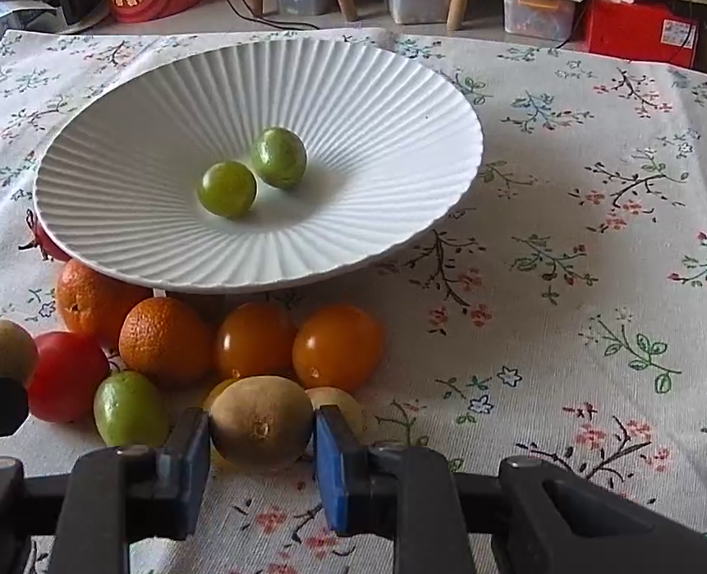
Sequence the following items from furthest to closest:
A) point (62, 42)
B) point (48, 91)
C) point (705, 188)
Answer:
point (62, 42) → point (48, 91) → point (705, 188)

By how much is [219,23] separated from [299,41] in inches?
41.55

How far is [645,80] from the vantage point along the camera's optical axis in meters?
0.369

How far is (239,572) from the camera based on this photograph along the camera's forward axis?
0.180 m

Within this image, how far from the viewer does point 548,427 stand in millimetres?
207

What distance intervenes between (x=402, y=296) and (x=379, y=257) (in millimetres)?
47

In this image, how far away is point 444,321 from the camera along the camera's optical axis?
0.246 meters

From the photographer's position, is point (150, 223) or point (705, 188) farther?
point (705, 188)

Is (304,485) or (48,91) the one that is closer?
(304,485)

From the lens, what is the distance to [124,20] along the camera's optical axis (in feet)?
4.387

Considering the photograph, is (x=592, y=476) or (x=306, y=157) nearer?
(x=592, y=476)

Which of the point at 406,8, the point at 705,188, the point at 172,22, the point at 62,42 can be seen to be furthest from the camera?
the point at 172,22

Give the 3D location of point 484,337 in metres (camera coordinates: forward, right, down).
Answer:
(0.240, 0.053, 0.020)

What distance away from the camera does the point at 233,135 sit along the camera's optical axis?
12.82 inches

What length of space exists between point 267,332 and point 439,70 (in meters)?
0.247

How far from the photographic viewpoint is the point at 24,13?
1.287m

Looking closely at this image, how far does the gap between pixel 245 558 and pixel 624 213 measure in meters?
0.230

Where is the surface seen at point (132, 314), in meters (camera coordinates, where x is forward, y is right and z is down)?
(0.220, -0.083, 0.010)

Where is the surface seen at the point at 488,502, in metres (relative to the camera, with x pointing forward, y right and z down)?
(0.089, 0.022, 0.033)

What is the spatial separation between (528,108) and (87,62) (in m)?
0.345

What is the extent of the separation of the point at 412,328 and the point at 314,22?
1.153m

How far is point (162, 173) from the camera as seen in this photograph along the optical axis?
29.9cm

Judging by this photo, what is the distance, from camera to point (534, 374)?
225 millimetres
